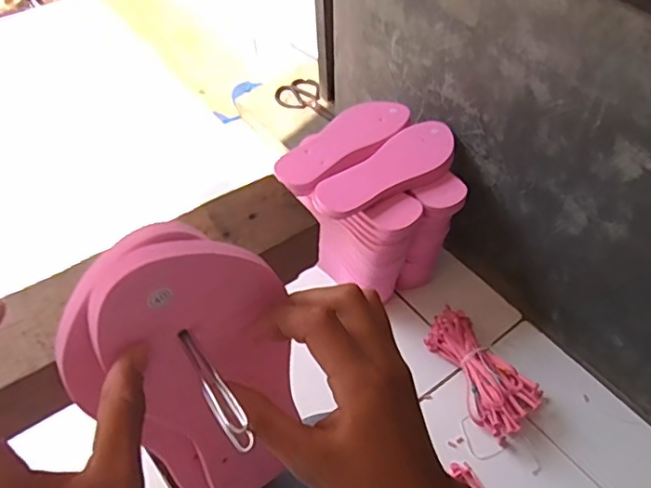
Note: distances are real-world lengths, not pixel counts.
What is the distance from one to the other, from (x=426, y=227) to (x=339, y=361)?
58.9cm

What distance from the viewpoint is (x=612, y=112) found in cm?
62.8

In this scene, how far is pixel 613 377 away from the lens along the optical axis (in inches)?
31.73

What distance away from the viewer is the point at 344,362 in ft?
0.86

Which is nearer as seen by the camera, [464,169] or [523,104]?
[523,104]

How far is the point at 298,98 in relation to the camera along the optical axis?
1.24m

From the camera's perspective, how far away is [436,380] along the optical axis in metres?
0.85

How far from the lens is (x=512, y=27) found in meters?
0.69

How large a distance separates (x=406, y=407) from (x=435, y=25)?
67.1 cm

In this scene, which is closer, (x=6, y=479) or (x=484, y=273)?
(x=6, y=479)

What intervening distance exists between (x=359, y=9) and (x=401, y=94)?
0.15m

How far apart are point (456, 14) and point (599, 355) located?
0.54m

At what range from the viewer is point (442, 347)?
2.824ft

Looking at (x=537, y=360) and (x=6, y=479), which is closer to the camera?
(x=6, y=479)

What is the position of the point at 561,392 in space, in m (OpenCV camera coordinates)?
(0.360, 0.227, 0.825)

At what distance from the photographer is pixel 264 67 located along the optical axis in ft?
5.11

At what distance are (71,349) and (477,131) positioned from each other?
0.70 meters

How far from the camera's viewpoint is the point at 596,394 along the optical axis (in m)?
0.82

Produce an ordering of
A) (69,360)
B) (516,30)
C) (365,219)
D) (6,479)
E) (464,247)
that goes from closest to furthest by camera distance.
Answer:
(6,479) → (69,360) → (516,30) → (365,219) → (464,247)

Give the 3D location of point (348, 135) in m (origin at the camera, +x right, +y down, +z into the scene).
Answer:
(0.037, -0.170, 0.878)

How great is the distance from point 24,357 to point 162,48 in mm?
1654

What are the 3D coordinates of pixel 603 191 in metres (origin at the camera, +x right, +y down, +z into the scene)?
(0.351, -0.067, 0.687)

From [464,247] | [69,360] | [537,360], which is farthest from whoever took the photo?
[464,247]
